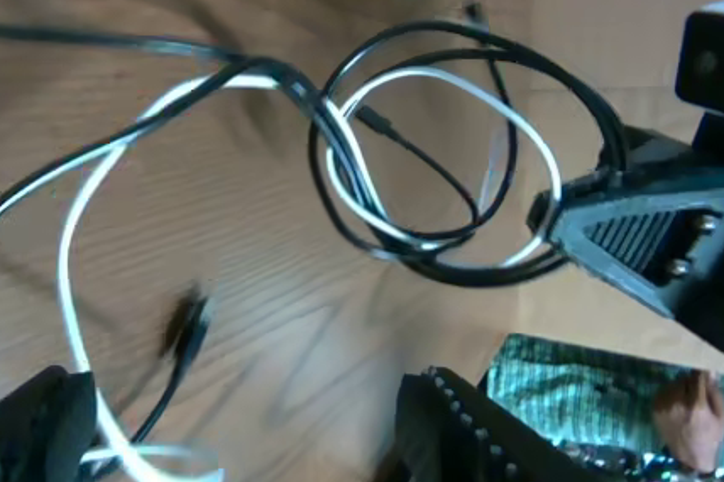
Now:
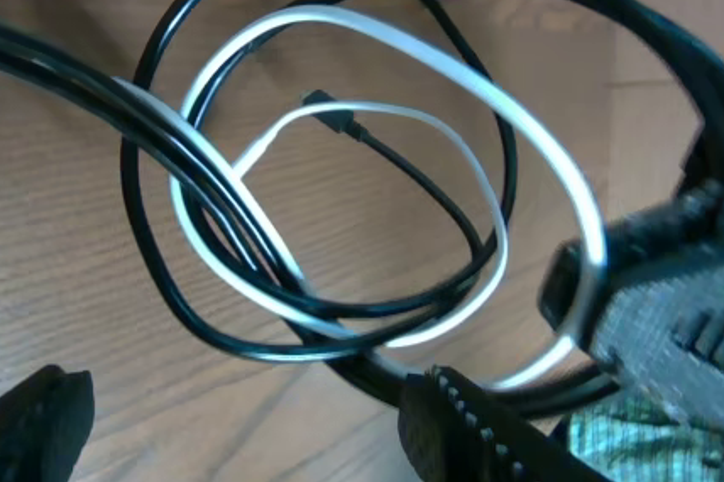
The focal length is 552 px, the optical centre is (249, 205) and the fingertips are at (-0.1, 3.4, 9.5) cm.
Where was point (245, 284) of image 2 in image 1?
[367, 213]
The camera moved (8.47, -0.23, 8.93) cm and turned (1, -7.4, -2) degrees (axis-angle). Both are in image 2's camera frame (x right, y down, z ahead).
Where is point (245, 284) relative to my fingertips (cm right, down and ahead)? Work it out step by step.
In image 1: (367, 213)
Lens distortion: small
Without the rotation = (367, 213) rotated by (-1, 7.4, 2) degrees = (444, 229)
Parallax in x = 444 - 245 = 199 px
Pixels from centre = 444 - 249 = 195 px
Depth = (focal length * move right - pixels from centre * move ahead) / parallax = (552 * 8.47 - 195 * 8.93) / 199 = (4675.44 - 1741.35) / 199 = 2934.09 / 199 = 14.7 cm
Right of the camera = (x - centre x) * depth / focal length = (245 - 249) * 14.7 / 552 = -0.1 cm
Down from the camera = (y - centre y) * depth / focal length = (284 - 205) * 14.7 / 552 = 2.1 cm
From the fingertips = (right, down, depth) - fingertips = (-0.1, 2.1, 14.7) - (-0.1, 3.4, 9.5) = (0.0, -1.3, 5.2) cm
Between the fingers? no
